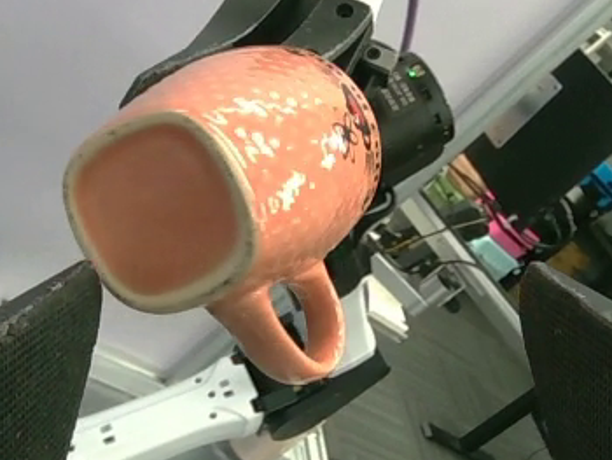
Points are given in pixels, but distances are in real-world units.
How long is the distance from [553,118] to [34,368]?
0.835 m

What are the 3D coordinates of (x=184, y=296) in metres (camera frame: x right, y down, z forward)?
(-0.026, 0.014, 0.152)

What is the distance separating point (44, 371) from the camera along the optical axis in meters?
0.121

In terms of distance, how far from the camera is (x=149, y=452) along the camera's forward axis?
1.867 feet

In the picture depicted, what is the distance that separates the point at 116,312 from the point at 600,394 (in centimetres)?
82.5

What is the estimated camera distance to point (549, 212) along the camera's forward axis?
90.2cm

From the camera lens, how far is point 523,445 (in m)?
4.091

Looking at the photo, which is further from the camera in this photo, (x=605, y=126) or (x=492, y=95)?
(x=605, y=126)

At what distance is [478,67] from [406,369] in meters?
3.014

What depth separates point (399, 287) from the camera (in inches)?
37.81

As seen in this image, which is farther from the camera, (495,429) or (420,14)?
(495,429)

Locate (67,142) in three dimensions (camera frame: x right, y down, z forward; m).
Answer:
(-0.251, -0.092, 0.725)

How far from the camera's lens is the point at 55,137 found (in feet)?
2.356

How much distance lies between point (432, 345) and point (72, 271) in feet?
13.303

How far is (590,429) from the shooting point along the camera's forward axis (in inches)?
4.41

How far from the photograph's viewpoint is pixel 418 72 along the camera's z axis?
14.03 inches

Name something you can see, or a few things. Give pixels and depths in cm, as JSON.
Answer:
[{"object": "mug", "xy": [226, 177], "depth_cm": 14.3}]

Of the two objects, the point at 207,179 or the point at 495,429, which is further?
the point at 495,429
